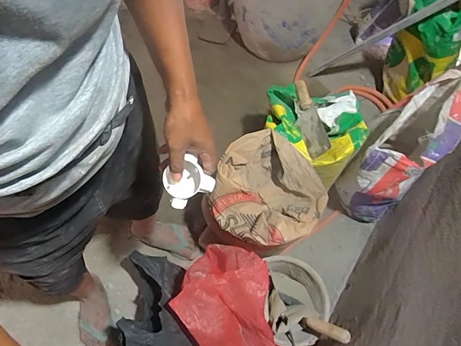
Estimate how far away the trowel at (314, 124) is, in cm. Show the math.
Opposite edges: (294, 83), (323, 153)
Real size ≈ 24.4 cm
Size in pixels = sqrt((323 - 294)^2 + (153 - 83)^2) = 76 px
Focal length ≈ 330 px
Depth = focal length * real size / size in pixels = 330 * 24.4 / 76 = 105.9 cm
